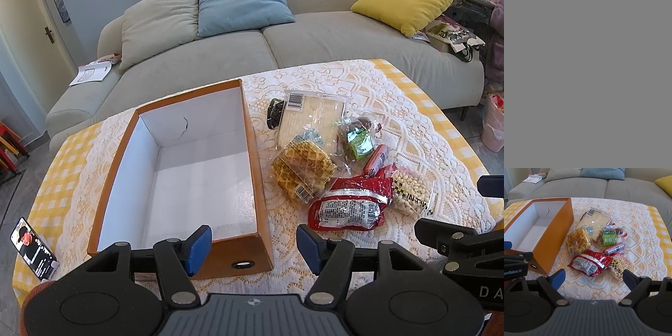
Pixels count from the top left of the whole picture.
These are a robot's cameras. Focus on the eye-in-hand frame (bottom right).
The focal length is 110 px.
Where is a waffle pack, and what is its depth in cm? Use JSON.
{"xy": [578, 241], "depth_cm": 35.6}
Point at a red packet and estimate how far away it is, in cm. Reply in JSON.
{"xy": [587, 263], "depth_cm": 30.6}
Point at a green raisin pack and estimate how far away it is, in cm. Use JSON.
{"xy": [609, 238], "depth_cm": 37.3}
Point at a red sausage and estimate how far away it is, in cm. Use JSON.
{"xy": [615, 248], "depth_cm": 35.8}
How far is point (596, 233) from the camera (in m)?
0.39
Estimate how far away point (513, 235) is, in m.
0.36
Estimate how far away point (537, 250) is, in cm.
25.0
